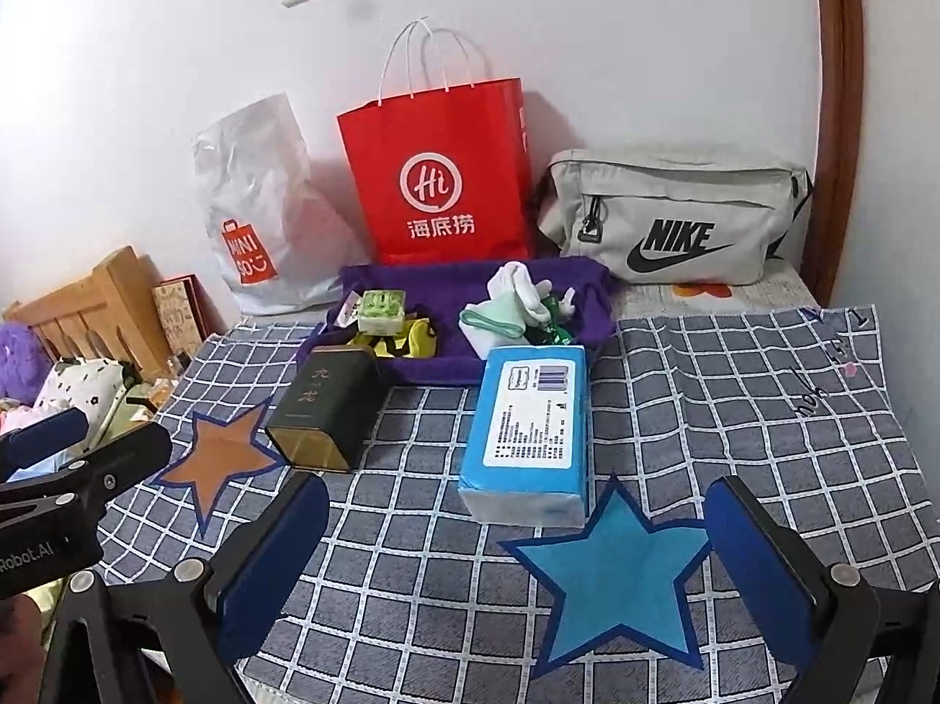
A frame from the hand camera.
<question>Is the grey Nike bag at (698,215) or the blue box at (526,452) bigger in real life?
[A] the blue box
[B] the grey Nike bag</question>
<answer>[B] the grey Nike bag</answer>
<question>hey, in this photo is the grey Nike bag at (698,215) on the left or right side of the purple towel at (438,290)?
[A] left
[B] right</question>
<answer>[B] right</answer>
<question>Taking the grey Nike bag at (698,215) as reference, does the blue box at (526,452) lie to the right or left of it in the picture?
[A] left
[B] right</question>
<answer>[A] left</answer>
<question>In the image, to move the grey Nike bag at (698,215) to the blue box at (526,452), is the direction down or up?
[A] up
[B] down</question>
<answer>[B] down</answer>
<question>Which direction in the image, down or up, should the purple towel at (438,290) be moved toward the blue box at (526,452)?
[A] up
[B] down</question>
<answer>[B] down</answer>
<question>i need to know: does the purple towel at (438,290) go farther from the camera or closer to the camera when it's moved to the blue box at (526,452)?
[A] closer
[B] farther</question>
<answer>[A] closer</answer>
